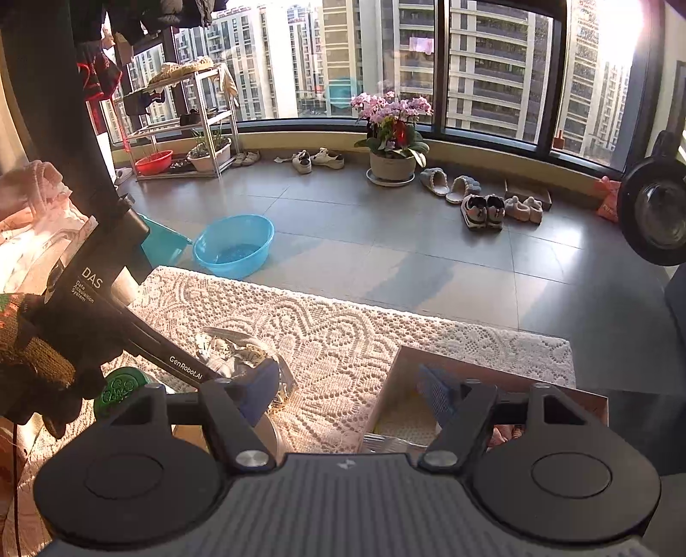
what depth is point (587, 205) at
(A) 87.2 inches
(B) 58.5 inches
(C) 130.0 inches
B

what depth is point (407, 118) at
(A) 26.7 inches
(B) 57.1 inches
B

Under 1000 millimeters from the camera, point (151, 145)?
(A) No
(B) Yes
A

